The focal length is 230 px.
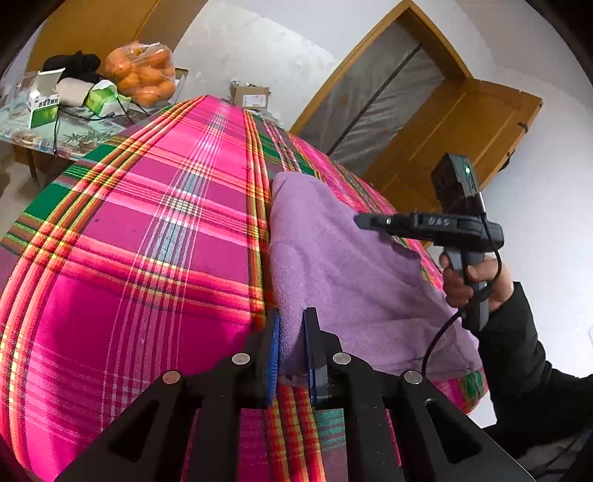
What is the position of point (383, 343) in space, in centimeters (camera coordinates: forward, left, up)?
(16.6, -7.2, -7.1)

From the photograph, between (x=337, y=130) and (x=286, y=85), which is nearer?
(x=286, y=85)

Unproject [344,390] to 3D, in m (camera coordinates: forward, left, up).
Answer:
(0.069, -0.017, -0.048)

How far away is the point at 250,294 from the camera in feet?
0.45

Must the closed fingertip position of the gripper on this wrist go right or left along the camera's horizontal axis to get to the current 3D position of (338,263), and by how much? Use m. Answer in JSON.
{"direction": "right", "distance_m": 0.038}

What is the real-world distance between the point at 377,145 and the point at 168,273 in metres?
2.07

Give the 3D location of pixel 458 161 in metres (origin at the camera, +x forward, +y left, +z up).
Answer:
(0.198, -0.189, 0.108)

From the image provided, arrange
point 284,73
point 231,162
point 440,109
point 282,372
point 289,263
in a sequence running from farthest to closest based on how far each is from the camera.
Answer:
point 440,109 > point 284,73 > point 231,162 > point 289,263 > point 282,372

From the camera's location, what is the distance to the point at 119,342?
7.2cm

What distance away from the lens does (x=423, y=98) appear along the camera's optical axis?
4.713 ft

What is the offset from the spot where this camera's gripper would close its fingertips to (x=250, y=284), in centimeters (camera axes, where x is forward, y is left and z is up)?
(1.4, 2.8, 1.6)

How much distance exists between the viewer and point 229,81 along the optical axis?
1.04 metres

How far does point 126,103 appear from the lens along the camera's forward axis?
392mm

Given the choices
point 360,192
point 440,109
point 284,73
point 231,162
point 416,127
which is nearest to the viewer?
point 231,162

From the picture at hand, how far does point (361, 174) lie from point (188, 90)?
5.219 ft

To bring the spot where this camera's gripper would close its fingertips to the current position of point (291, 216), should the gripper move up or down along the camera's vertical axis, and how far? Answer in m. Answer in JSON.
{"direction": "up", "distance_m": 0.067}

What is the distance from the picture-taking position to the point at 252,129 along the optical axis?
42.0cm

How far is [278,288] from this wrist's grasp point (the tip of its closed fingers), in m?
0.02

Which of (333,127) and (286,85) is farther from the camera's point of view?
(333,127)

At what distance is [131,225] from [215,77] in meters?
1.43

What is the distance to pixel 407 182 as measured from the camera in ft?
4.61

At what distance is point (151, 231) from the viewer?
0.401 ft

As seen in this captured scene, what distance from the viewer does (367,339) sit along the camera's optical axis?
0.525ft

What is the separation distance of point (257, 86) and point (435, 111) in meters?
1.38

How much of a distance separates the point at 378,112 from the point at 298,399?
6.676 ft

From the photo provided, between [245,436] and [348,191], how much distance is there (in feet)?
1.63

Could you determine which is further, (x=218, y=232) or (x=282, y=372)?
(x=218, y=232)
